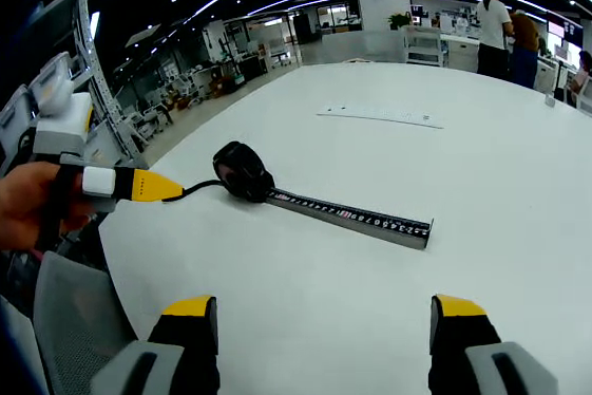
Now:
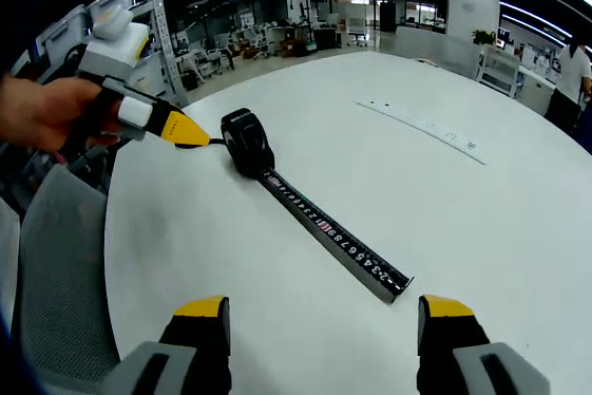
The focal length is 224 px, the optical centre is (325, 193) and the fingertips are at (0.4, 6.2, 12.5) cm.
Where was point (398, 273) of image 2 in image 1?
[419, 223]
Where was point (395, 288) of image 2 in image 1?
[423, 234]
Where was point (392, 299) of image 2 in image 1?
[424, 244]
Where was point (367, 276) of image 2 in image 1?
[397, 235]
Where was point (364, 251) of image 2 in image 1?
[386, 219]
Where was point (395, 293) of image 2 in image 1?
[425, 237]
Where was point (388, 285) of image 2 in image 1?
[417, 234]
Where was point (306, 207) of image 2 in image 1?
[322, 206]
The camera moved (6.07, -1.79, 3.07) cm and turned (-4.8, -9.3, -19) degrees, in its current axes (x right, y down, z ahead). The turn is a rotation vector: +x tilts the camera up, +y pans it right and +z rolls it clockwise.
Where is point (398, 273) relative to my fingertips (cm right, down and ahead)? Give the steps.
Same point in image 1: (419, 223)
Lens distortion: small
Without the rotation = (419, 223) rotated by (4.8, 9.3, 19) degrees = (450, 243)
Parallax in x = 450 - 398 = 52 px
Pixels from centre = 450 - 325 = 125 px
Depth = (focal length * move right - pixels from centre * move ahead) / parallax = (224 * 6.07 - 125 * 3.07) / 52 = (1359.68 - 383.75) / 52 = 975.93 / 52 = 18.8 cm
Right of the camera ~ 6.6 cm
Down from the camera ~ 7.2 cm
From the fingertips = (right, down, depth) - fingertips = (6.6, 7.2, 18.8) - (0.4, 6.2, 12.5) = (6.2, 1.0, 6.3) cm
Would the fingertips close on that exact spot? no
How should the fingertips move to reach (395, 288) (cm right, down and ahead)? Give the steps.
Same point in image 1: (423, 234)
Lens distortion: large, but it has little effect on this depth
Without the rotation = (423, 234) rotated by (4.8, 9.3, 19) degrees = (449, 255)
Parallax in x = 449 - 395 = 54 px
Pixels from centre = 449 - 325 = 124 px
Depth = (focal length * move right - pixels from centre * move ahead) / parallax = (224 * 6.07 - 124 * 3.07) / 54 = (1359.68 - 380.68) / 54 = 979 / 54 = 18.1 cm
Right of the camera ~ 6.3 cm
Down from the camera ~ 8.5 cm
From the fingertips = (right, down, depth) - fingertips = (6.3, 8.5, 18.1) - (0.4, 6.2, 12.5) = (5.9, 2.3, 5.6) cm
Would the fingertips close on that exact spot? no
